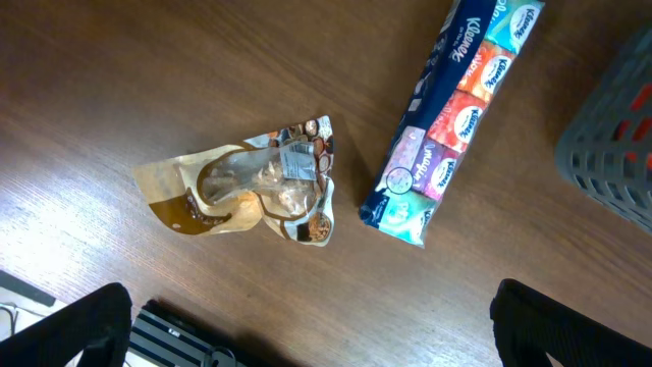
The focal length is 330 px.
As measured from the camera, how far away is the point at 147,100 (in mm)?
385

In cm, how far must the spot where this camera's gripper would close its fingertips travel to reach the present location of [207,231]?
28.5

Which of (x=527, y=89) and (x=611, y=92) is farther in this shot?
(x=527, y=89)

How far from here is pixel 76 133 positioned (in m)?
0.392

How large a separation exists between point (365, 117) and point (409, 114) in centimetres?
5.4

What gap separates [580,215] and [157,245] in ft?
1.698

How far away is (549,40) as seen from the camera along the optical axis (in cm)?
36.7

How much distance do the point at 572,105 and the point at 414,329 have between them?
32.7 centimetres

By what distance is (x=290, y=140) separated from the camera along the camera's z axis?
1.251 ft

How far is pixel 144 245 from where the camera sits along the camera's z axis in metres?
0.410

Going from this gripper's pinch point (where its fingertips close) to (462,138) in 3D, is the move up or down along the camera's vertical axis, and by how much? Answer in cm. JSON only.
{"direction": "up", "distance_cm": 7.9}

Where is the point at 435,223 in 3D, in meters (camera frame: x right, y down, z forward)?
(0.131, 0.048, 0.399)

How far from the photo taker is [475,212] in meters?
0.396

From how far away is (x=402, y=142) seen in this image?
1.087 feet

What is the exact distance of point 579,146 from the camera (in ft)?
1.089

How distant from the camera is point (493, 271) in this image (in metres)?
0.406

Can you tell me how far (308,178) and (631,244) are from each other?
1.309 feet

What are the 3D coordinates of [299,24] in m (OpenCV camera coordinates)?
(-0.031, -0.179, 0.370)

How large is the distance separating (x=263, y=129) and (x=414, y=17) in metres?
0.212

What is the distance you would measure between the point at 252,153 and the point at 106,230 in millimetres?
211

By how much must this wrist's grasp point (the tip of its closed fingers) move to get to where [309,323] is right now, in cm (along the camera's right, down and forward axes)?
(-2.2, 14.4, 32.6)

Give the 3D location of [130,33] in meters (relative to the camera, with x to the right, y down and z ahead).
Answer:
(-0.224, -0.173, 0.375)

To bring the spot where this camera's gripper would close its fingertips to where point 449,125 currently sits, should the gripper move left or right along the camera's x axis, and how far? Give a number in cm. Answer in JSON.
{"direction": "right", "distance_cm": 12.1}

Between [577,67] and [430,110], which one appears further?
[577,67]
